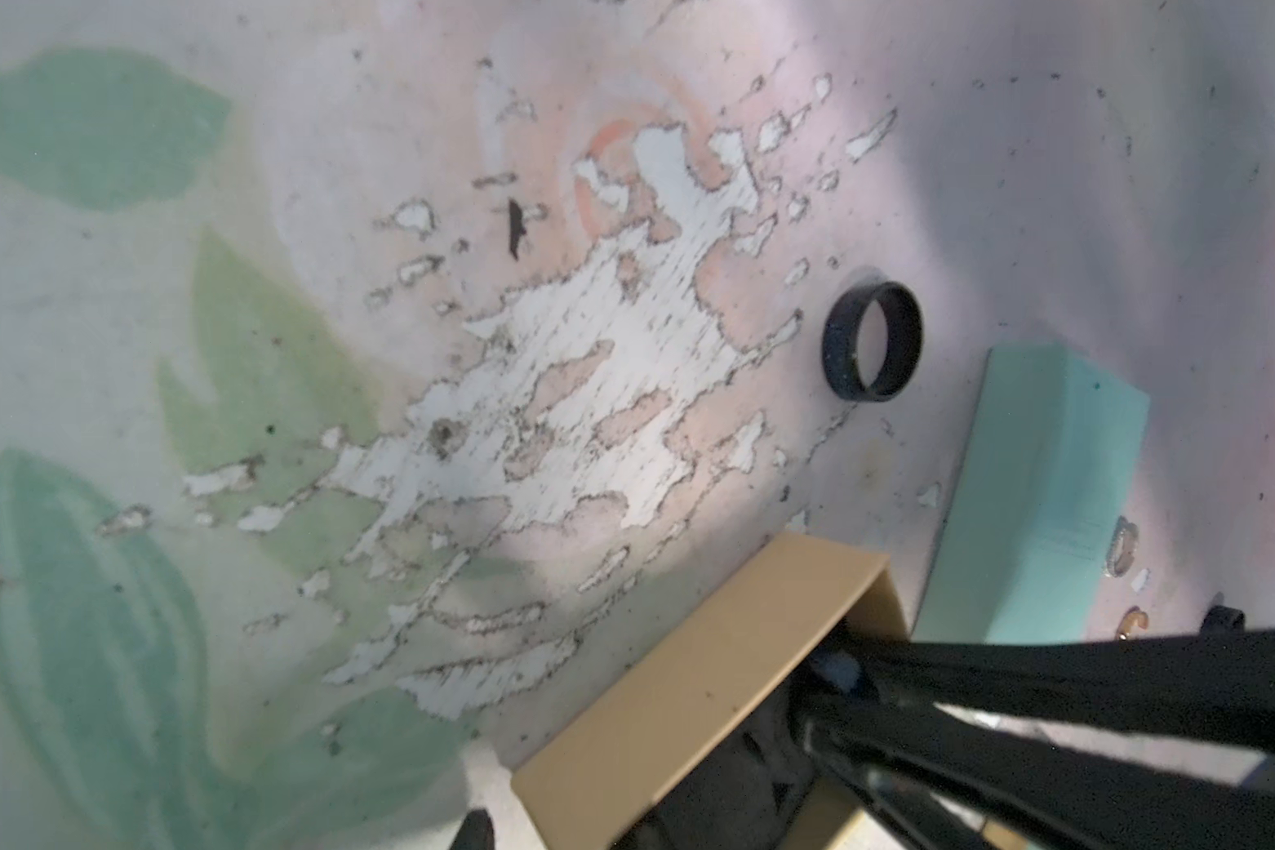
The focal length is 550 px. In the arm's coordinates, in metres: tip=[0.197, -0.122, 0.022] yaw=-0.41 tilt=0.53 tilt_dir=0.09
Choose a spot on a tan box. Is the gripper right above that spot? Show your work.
Tan box: at (617, 767)
Spot straight below the gripper: (559, 816)
Gap right in the picture ≈ 0.008 m
Gap up in the picture ≈ 0.009 m
Picture right, in the arm's axes = (cos(yaw), sin(yaw)) = (cos(-0.41), sin(-0.41)) = (0.917, -0.399)
Picture up, in the arm's axes = (-sin(yaw), cos(yaw)) = (0.399, 0.917)
Move = gap right * picture right + gap up * picture up = 0.008 * (0.917, -0.399) + 0.009 * (0.399, 0.917) = (0.011, 0.005) m
New position = tip + move = (0.197, -0.122) + (0.011, 0.005) = (0.208, -0.117) m
Length of the move = sqrt(0.011^2 + 0.005^2) = 0.012 m
Lined up (within 0.02 m)? 0.012 < 0.02, so yes
